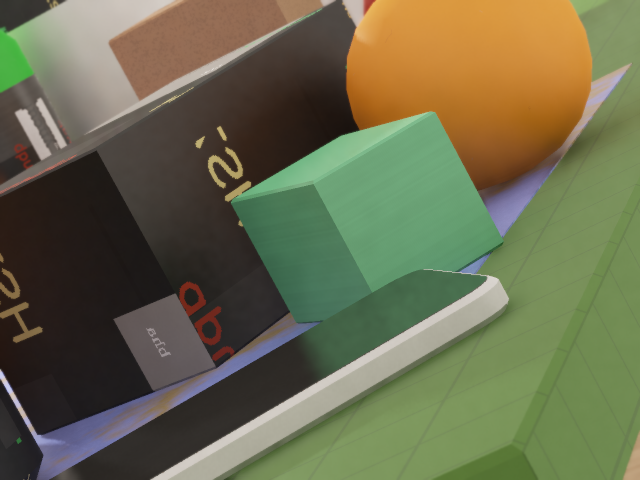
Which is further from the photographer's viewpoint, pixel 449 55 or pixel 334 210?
pixel 449 55

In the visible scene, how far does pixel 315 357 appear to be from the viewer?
1.946ft

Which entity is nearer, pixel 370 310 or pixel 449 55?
pixel 370 310

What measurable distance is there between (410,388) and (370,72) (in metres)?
0.204

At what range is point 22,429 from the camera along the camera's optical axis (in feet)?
2.195

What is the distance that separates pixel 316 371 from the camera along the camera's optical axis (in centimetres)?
57.5

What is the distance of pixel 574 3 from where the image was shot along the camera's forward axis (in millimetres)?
1186

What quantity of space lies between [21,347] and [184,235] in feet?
0.220

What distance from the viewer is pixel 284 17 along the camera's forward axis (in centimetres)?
90.9

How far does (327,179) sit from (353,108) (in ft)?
0.374

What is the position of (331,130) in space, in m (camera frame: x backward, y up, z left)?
(-0.773, 0.033, -0.003)

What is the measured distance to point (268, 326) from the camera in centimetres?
72.8

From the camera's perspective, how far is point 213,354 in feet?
2.323

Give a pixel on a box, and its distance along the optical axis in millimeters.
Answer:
[160,226], 708 millimeters

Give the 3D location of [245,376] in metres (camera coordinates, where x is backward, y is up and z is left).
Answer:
(-0.618, -0.033, 0.018)

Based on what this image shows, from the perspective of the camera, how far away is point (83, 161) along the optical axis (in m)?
0.703

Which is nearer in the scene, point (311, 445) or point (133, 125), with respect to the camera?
point (311, 445)
